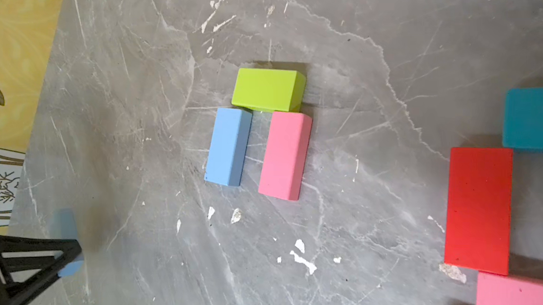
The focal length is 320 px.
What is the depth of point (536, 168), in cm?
16.9
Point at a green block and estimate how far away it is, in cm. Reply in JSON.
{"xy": [267, 90], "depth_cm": 24.9}
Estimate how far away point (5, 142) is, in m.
0.506
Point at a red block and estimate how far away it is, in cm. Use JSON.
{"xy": [479, 208], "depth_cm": 16.7}
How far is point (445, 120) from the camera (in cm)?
19.5
